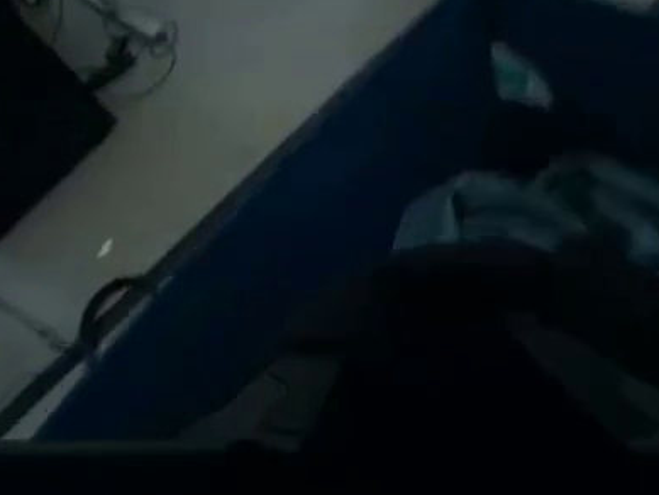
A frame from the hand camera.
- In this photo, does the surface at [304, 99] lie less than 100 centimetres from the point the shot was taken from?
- no
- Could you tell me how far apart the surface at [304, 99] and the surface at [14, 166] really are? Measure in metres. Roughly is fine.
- About 0.94 metres, straight-line.
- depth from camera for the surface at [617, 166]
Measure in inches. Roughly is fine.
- I'd say 12 inches.
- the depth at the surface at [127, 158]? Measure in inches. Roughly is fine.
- Close to 73 inches.
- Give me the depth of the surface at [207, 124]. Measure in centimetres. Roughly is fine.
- Its depth is about 183 centimetres.
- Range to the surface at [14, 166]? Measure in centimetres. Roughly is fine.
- 180 centimetres or so.
